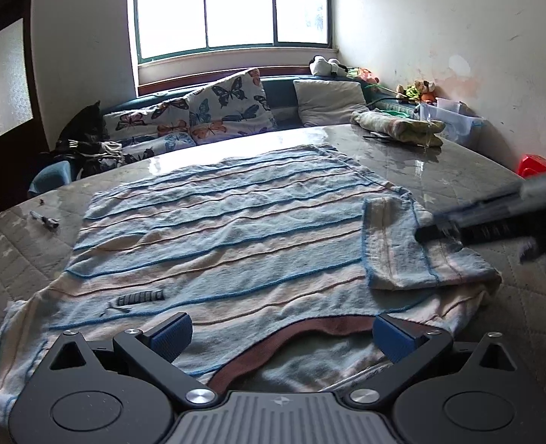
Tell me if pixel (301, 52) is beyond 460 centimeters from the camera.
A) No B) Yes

A

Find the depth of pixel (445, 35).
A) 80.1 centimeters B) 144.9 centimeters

B

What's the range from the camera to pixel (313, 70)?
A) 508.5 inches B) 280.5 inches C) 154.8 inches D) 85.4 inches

D

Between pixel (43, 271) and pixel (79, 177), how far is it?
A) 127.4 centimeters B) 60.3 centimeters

A

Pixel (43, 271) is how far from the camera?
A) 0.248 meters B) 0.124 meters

A

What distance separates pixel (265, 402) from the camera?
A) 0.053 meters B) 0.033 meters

A

